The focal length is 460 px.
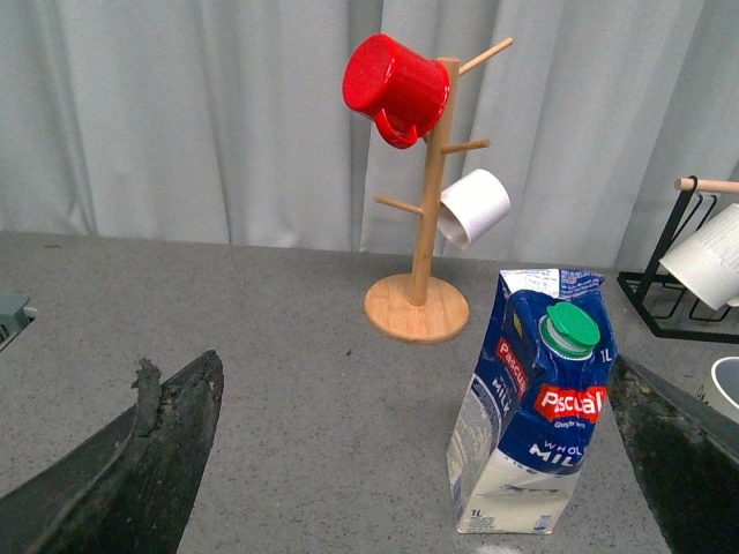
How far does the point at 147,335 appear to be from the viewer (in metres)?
0.522

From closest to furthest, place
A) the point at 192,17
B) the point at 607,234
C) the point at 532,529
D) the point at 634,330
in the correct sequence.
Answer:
the point at 532,529 → the point at 192,17 → the point at 634,330 → the point at 607,234

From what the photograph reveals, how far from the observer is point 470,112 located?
0.591m

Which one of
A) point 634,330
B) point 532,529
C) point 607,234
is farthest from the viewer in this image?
point 607,234

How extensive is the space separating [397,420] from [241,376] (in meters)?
0.166

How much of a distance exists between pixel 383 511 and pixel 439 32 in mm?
517

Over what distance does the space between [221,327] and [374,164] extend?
0.930ft

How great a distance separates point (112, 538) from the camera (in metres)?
0.064

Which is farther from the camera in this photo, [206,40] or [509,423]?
[206,40]

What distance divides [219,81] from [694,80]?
596 mm

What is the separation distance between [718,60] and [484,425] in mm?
551

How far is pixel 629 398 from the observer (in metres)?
0.092

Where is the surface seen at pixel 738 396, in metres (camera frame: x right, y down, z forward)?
(0.330, 0.100, 0.408)

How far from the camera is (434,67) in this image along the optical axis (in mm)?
400

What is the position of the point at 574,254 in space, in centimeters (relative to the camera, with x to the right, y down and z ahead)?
(31.3, -4.5, 69.9)

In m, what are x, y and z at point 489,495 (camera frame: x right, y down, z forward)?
(0.083, 0.146, 0.316)

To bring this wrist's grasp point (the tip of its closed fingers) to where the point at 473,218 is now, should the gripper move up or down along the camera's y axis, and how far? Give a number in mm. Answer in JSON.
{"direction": "up", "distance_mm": 90}

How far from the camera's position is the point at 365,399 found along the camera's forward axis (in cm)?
46.1

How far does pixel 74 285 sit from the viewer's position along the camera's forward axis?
0.594m

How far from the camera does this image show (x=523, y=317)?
0.863 ft

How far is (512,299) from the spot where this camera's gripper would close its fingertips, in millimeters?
188

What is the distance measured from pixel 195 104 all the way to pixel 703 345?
2.327ft

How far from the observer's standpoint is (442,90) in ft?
1.319

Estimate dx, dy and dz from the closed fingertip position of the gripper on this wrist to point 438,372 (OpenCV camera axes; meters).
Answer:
(0.065, 0.077, 0.397)

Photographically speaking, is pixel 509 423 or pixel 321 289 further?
pixel 321 289

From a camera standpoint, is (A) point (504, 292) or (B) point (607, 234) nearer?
(A) point (504, 292)

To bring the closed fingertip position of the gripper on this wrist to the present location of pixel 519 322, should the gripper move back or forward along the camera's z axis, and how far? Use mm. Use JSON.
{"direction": "forward", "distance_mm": 169}
